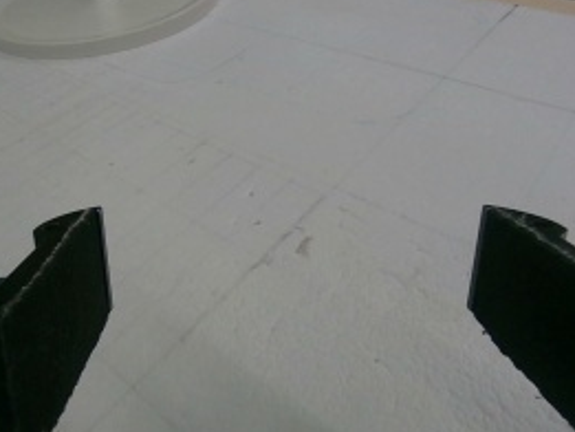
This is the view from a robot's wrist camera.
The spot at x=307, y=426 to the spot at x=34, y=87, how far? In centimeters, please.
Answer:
29.1 cm.
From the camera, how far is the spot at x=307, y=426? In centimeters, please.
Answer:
14.9 cm.
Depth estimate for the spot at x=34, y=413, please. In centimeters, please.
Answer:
6.6 cm.
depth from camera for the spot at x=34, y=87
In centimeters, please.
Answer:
31.6 cm.
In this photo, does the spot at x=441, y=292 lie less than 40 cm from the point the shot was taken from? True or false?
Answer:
True.
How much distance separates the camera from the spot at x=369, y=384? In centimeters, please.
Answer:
15.9 cm.
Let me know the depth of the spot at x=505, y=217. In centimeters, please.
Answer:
9.6 cm.
